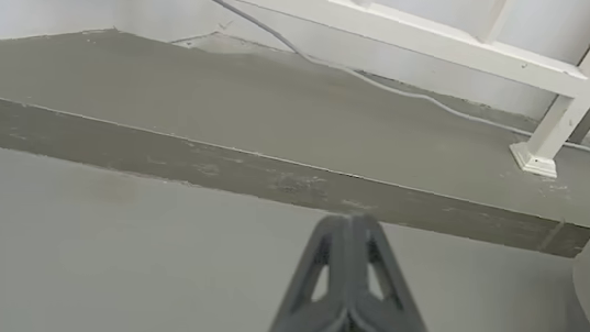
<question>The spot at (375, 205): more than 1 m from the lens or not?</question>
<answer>No.</answer>
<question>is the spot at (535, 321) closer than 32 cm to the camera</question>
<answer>No.</answer>
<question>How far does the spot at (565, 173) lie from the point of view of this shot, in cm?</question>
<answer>Estimated at 94.0 cm.</answer>
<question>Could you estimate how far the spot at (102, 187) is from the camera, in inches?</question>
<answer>About 27.9 in from the camera.</answer>
